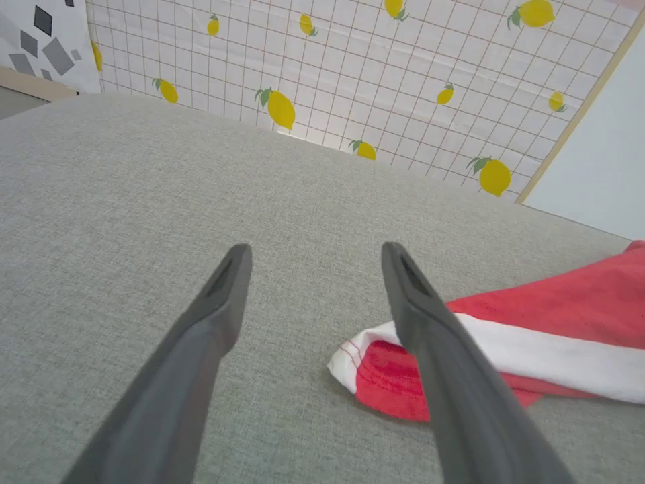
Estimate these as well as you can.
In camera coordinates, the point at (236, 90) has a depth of 80.9 centimetres.
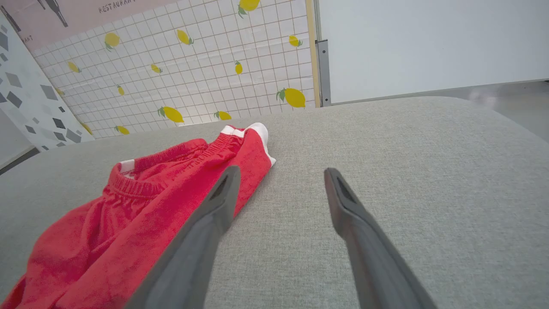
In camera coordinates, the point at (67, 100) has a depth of 96.8 centimetres.
